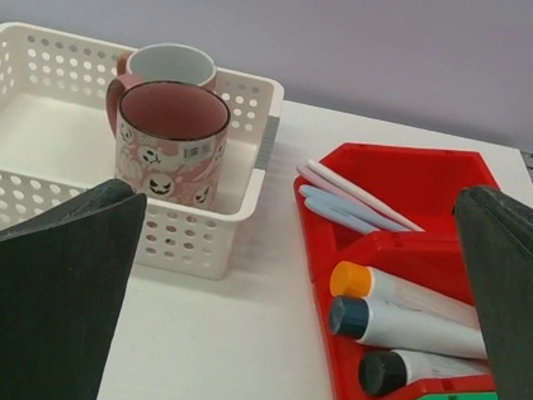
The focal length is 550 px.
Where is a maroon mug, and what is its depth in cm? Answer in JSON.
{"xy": [169, 139], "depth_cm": 39.6}
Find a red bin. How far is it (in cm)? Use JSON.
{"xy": [409, 177], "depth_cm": 53.4}
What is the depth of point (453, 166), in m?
0.536
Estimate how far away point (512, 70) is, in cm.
66.6
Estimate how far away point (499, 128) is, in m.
0.714
